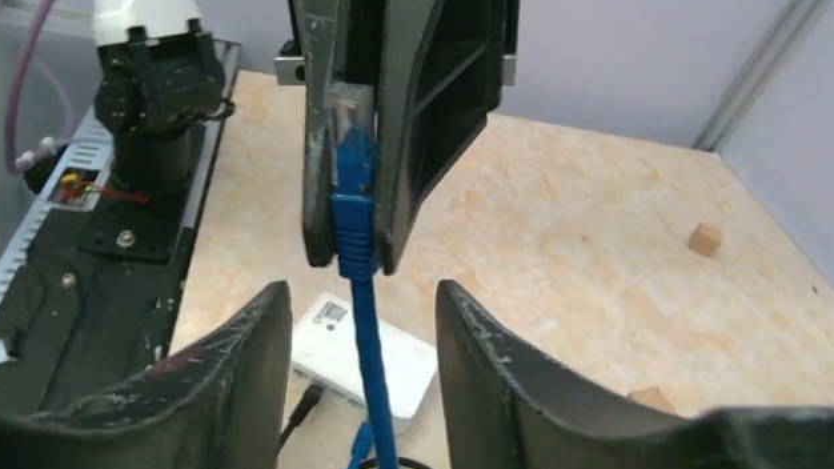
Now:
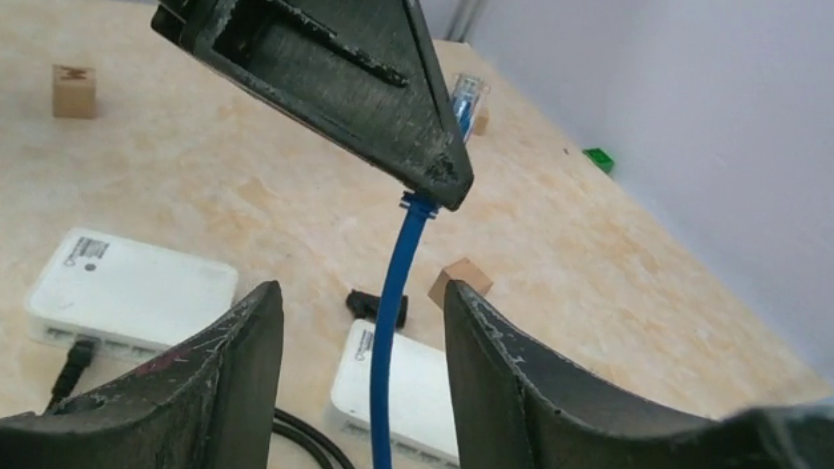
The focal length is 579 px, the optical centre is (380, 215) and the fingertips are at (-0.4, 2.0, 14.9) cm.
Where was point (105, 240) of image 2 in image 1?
[345, 307]
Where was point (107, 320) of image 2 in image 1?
[335, 372]
